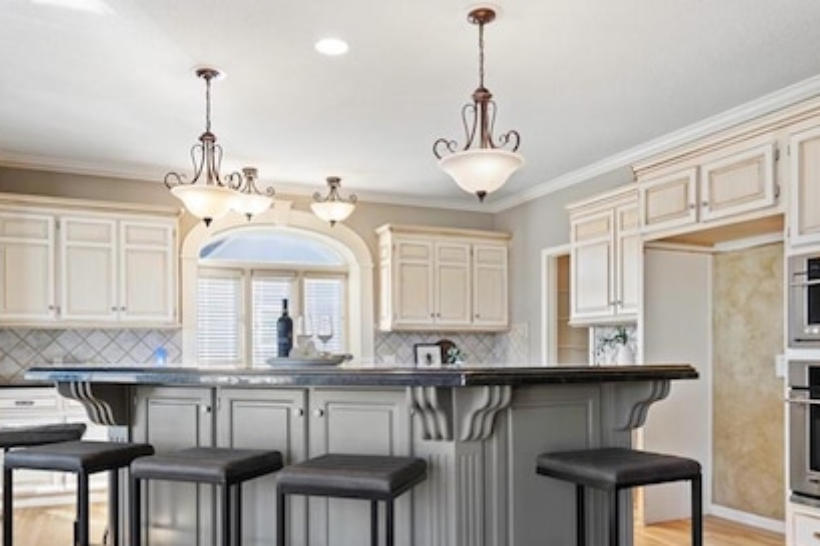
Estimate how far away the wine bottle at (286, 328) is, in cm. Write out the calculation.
Opposite edges: (285, 298), (285, 358)
Physical span ≈ 28.5 cm
Apparent span = 358 − 298 = 60 px
Focal length ≈ 690 px
Distance = focal length × physical span ÷ apparent span = 690 × 28.5 ÷ 60 = 327.8 cm
